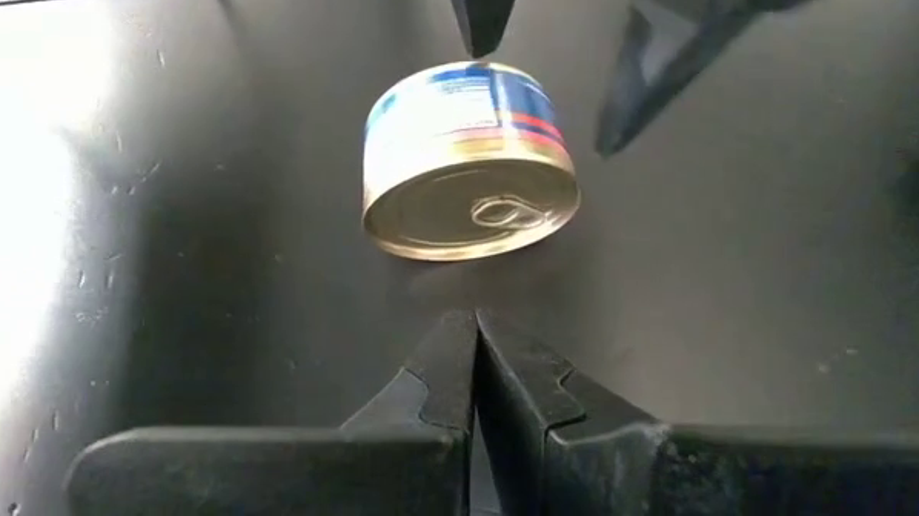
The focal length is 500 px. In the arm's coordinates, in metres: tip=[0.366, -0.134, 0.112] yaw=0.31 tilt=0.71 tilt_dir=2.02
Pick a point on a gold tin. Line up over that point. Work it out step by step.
Gold tin: pixel (471, 188)
Spot straight below the gripper: (488, 380)
Gap right in the image ≈ -0.003 m
Gap up in the image ≈ 0.057 m
Image right, in the arm's axes = (cos(yaw), sin(yaw)) = (cos(0.31), sin(0.31)) = (0.952, 0.305)
Image up, in the arm's axes = (-sin(yaw), cos(yaw)) = (-0.305, 0.952)
Move = gap right × image right + gap up × image up = -0.003 × (0.952, 0.305) + 0.057 × (-0.305, 0.952) = (-0.020, 0.053) m
Goal = tip + move = (0.366, -0.134) + (-0.020, 0.053) = (0.346, -0.081) m
Distance to move = √((-0.020)² + 0.053²) = 0.057 m
Lined up before moving (within 0.02 m)? 0.057 ≥ 0.02, so no
